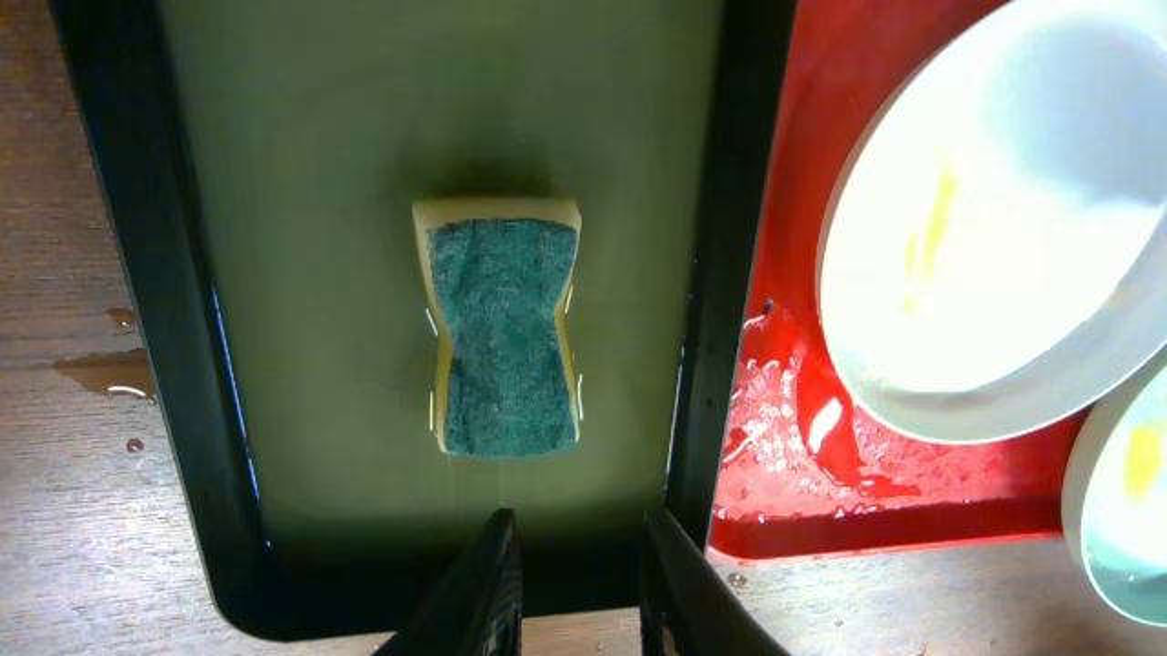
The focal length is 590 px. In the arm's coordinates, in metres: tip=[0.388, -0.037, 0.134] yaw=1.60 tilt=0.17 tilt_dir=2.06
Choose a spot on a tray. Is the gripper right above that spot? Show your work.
Tray: pixel (832, 485)
Going straight down, the gripper lands at: (531, 304)
Gap right in the picture ≈ 0.148 m
Gap up in the picture ≈ -0.113 m
Picture right, in the arm's axes = (cos(yaw), sin(yaw)) = (cos(1.60), sin(1.60)) = (-0.029, 1.000)
Picture up, in the arm's axes = (-sin(yaw), cos(yaw)) = (-1.000, -0.029)
Move = gap right × picture right + gap up × picture up = 0.148 × (-0.029, 1.000) + (-0.113) × (-1.000, -0.029) = (0.109, 0.151) m
New position = tip + move = (0.388, -0.037) + (0.109, 0.151) = (0.497, 0.114) m
Distance to move = √(0.109² + 0.151²) = 0.186 m
Lined up (within 0.02 m)? 0.186 ≥ 0.02, so no
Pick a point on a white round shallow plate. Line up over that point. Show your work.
White round shallow plate: pixel (994, 256)
Going straight down, the gripper lands at: (531, 304)
Gap right in the picture ≈ 0.199 m
Gap up in the picture ≈ 0.004 m
Picture right, in the arm's axes = (cos(yaw), sin(yaw)) = (cos(1.60), sin(1.60)) = (-0.029, 1.000)
Picture up, in the arm's axes = (-sin(yaw), cos(yaw)) = (-1.000, -0.029)
Move = gap right × picture right + gap up × picture up = 0.199 × (-0.029, 1.000) + 0.004 × (-1.000, -0.029) = (-0.010, 0.199) m
New position = tip + move = (0.388, -0.037) + (-0.010, 0.199) = (0.378, 0.162) m
Distance to move = √((-0.010)² + 0.199²) = 0.199 m
Lined up before moving (within 0.02 m)? 0.199 ≥ 0.02, so no
